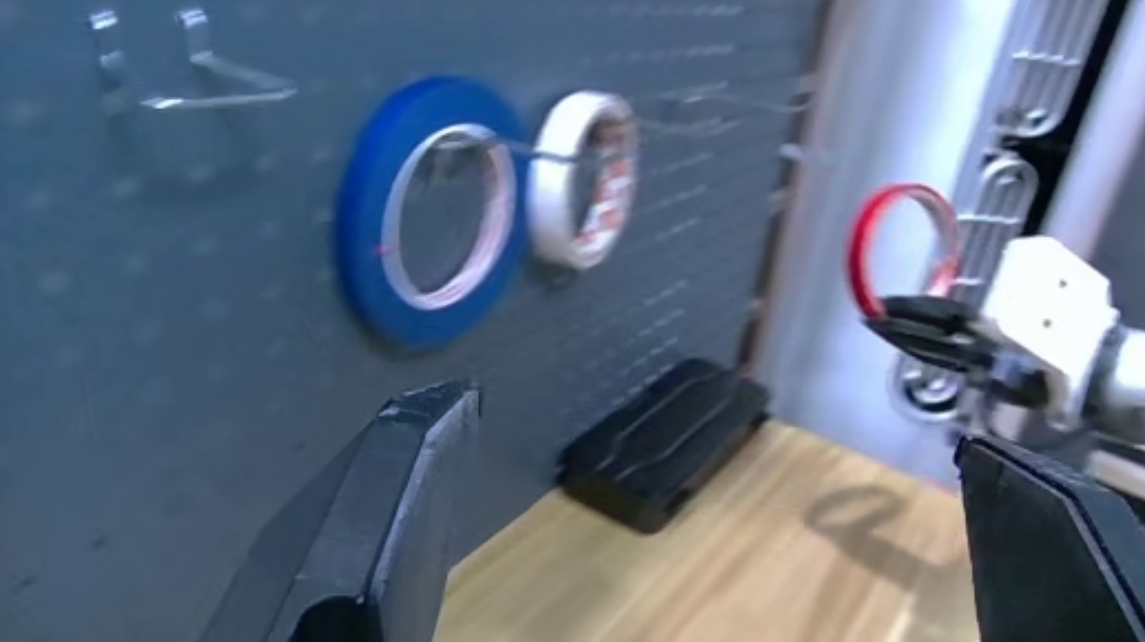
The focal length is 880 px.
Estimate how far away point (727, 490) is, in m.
0.629
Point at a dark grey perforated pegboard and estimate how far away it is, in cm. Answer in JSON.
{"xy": [169, 359], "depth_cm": 28.1}
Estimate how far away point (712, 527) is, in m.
0.588
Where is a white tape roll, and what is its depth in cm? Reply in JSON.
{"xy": [592, 125], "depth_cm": 44.6}
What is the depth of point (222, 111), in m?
0.274
